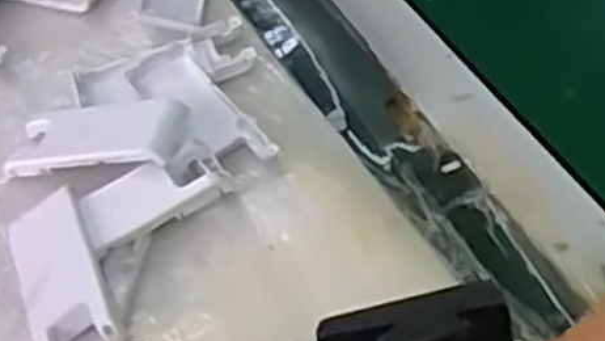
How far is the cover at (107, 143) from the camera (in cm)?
49.9
